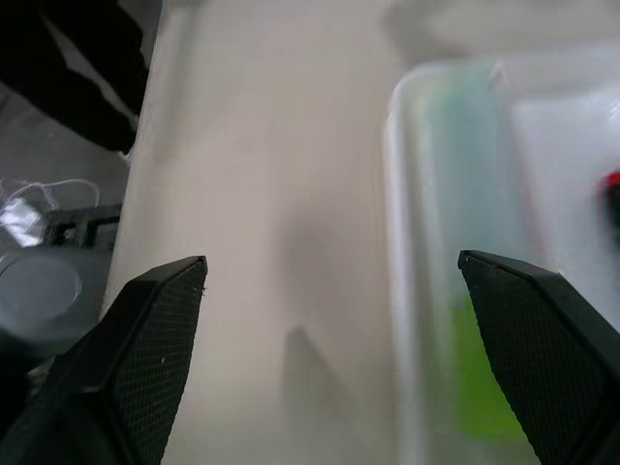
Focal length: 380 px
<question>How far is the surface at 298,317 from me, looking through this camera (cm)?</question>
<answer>~13.2 cm</answer>
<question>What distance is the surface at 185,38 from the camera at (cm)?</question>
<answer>~20.4 cm</answer>
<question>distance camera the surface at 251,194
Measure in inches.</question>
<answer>~6.3 in</answer>
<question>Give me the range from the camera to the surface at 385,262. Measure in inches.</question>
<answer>~5.1 in</answer>
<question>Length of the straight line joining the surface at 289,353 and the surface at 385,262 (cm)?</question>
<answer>~4.5 cm</answer>
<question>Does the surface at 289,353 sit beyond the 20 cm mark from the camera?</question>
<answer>no</answer>
